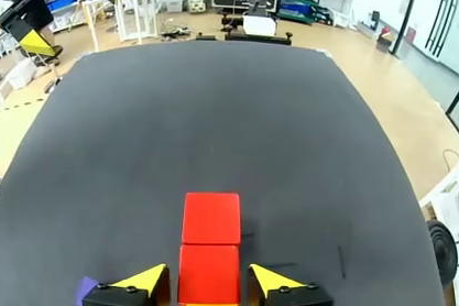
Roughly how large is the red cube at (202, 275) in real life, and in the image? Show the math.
Actual span ≈ 3.0 cm
Opposite edges: (178, 275), (239, 275)
Apparent span = 239 - 178 = 61 px
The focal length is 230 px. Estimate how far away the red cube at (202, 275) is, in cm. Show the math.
Depth = focal length · actual span / apparent span = 230 · 3.0 / 61 = 11.3 cm
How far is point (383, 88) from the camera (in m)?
1.927
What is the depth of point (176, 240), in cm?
23.7
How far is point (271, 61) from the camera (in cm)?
46.1
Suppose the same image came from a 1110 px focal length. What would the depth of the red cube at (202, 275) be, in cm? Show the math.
Depth = focal length · actual span / apparent span = 1110 · 3.0 / 61 = 54.6 cm
